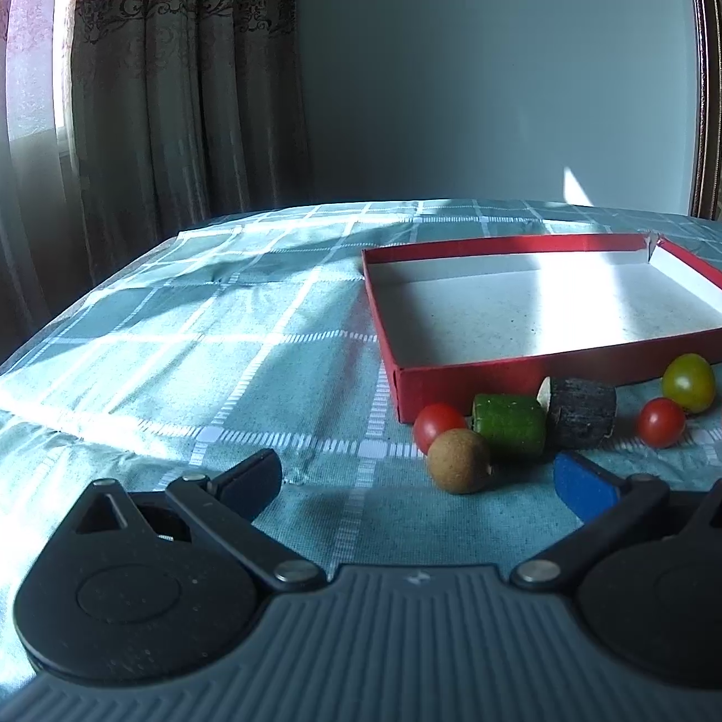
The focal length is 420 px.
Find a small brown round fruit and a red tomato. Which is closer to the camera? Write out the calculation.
Small brown round fruit: pixel (459, 455), depth ≈ 15.6 cm
Red tomato: pixel (434, 420), depth ≈ 18.4 cm
Compare the depths: 15.6 < 18.4
Answer: small brown round fruit
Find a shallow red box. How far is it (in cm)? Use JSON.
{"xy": [471, 317], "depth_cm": 30.6}
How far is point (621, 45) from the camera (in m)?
0.82
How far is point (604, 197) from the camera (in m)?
1.08
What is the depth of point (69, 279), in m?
0.60
